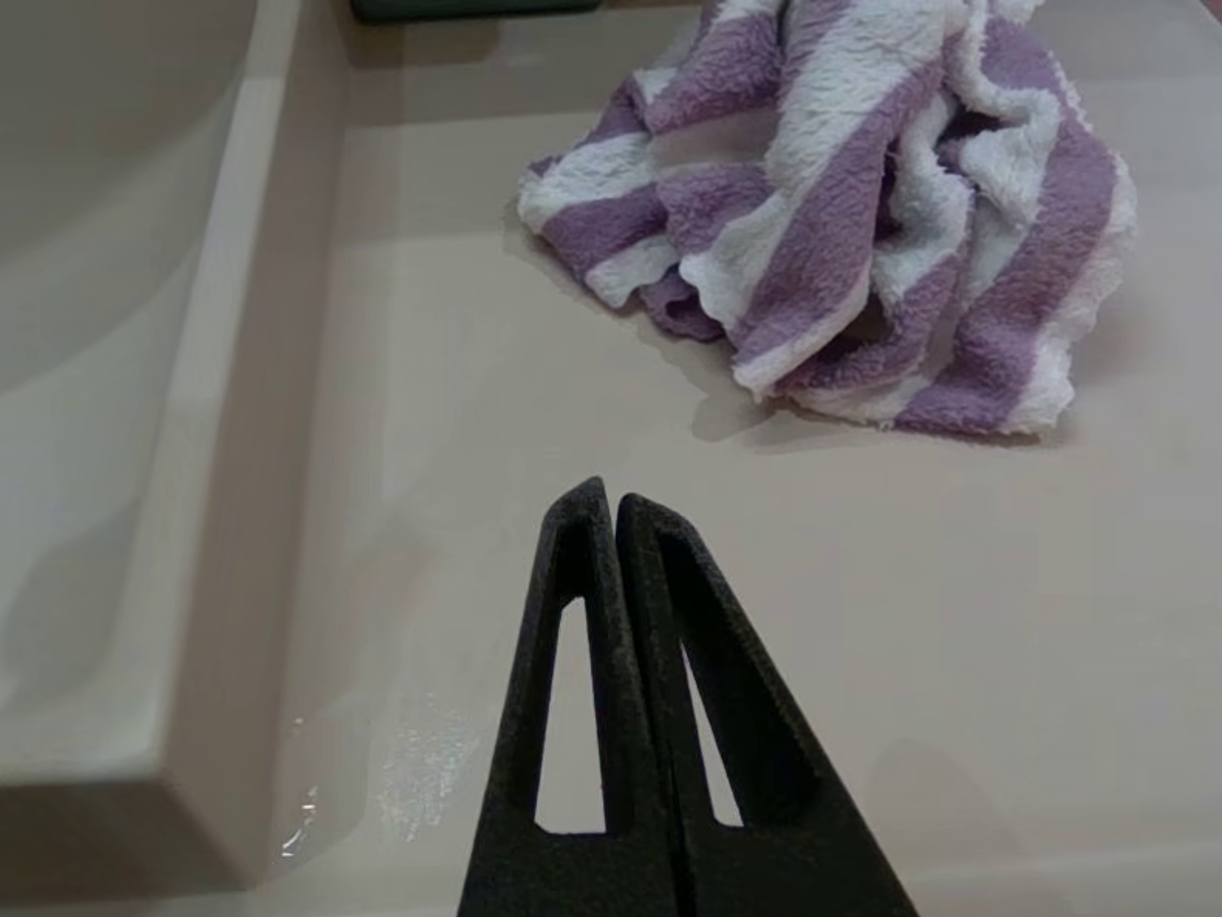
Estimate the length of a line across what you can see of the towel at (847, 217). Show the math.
Real size ≈ 17.2 cm
Edge pixels: (520, 217), (1134, 217)
Size in pixels = 1134 − 520 = 614 px
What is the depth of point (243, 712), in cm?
22.3
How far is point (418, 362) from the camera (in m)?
0.304
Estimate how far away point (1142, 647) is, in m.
0.232
